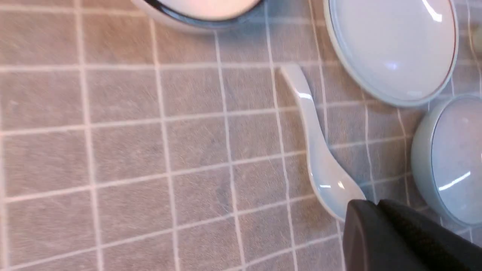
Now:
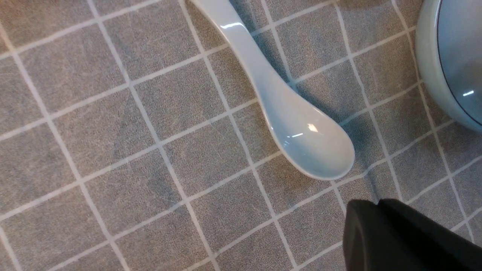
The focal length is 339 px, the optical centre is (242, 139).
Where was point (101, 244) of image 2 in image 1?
[167, 230]
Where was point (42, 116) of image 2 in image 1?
[159, 116]
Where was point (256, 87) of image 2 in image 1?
[308, 142]
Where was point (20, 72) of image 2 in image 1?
[156, 81]
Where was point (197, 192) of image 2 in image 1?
[246, 209]
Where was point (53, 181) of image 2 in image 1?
[149, 168]
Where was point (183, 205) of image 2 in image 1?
[233, 217]
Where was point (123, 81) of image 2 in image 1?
[222, 110]
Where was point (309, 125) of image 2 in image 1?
[336, 181]
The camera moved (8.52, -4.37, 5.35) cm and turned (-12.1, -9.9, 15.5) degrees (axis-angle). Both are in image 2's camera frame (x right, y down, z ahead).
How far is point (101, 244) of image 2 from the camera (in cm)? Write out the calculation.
Same point in image 1: (167, 230)
Lens distortion: small
With the camera's turn undone = (167, 230) rotated by (12.1, 9.9, -15.5) degrees = (244, 164)
Parallax in x = 244 - 101 = 143 px
Pixels from centre = 244 - 242 = 2 px
Depth = (focal length · move right - pixels from centre · move ahead) / parallax = (339 · 8.52 - 2 · 5.35) / 143 = (2888.28 - 10.7) / 143 = 2877.58 / 143 = 20.1 cm
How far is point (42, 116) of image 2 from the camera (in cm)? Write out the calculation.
Same point in image 1: (159, 116)
Lens distortion: small
With the camera's turn undone = (159, 116) rotated by (12.1, 9.9, -15.5) degrees = (204, 60)
Parallax in x = 204 - 42 = 162 px
Pixels from centre = 204 - 242 = -38 px
Depth = (focal length · move right - pixels from centre · move ahead) / parallax = (339 · 8.52 - (-38) · 5.35) / 162 = (2888.28 - (-203.3)) / 162 = 3091.58 / 162 = 19.1 cm
